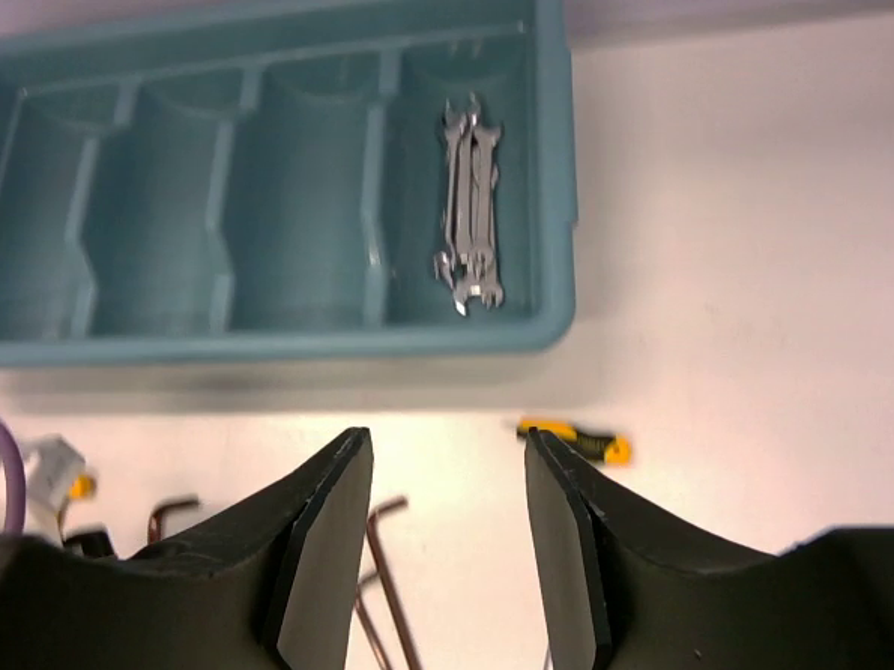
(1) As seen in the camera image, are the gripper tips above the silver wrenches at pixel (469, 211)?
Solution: No.
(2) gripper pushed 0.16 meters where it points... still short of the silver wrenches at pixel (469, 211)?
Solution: yes
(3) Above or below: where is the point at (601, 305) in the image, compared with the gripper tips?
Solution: The point at (601, 305) appears above the gripper tips in the image.
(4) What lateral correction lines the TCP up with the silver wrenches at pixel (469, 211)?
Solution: For the silver wrenches at pixel (469, 211): 17 millimeters to the right.
